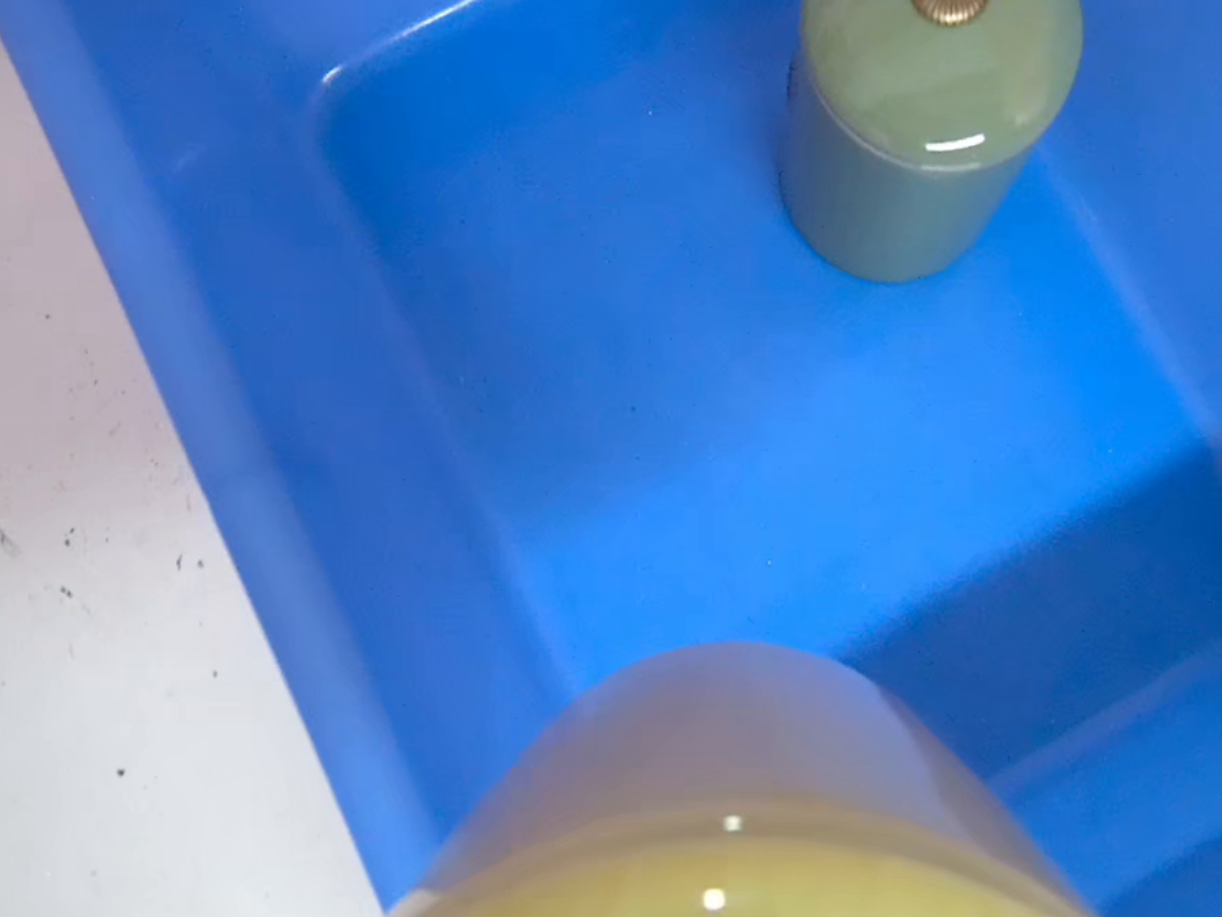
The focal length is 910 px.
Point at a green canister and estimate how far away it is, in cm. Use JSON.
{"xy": [940, 0], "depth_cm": 24.5}
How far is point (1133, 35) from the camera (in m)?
0.29
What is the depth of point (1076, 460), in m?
0.33
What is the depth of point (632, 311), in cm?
33.0
